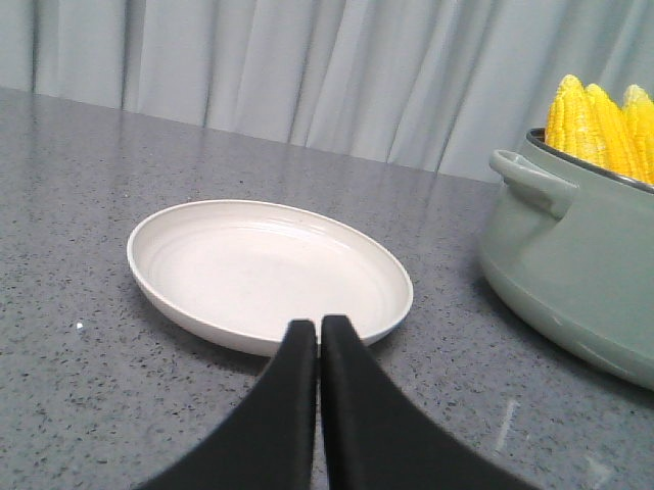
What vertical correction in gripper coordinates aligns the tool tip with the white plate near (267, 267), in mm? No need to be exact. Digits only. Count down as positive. 99
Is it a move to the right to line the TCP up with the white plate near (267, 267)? No
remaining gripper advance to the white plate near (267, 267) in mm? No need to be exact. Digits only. 239
